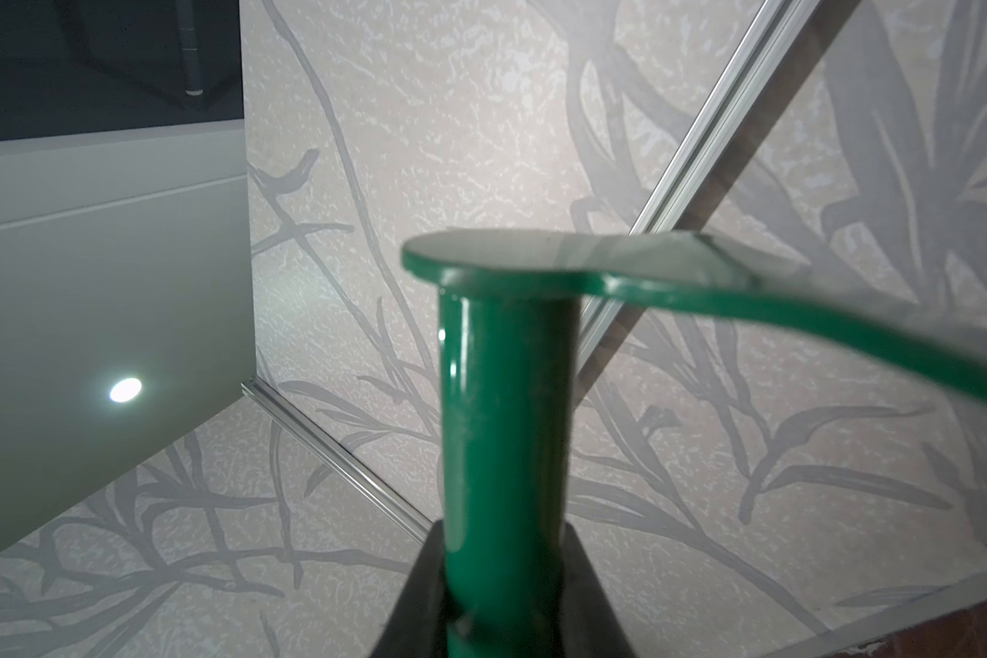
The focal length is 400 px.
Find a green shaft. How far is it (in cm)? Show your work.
Pixel: (513, 561)
Endpoints: (444, 476), (565, 481)
Size in the image = √((565 - 444)² + (481 - 476)²) = 121 px
True size ≈ 2.1 cm
Distance from the camera = focal length · true size / size in the image = 400 · 2.1 / 121 = 6.9 cm
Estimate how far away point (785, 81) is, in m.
0.293
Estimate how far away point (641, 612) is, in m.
0.601
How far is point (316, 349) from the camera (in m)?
0.722
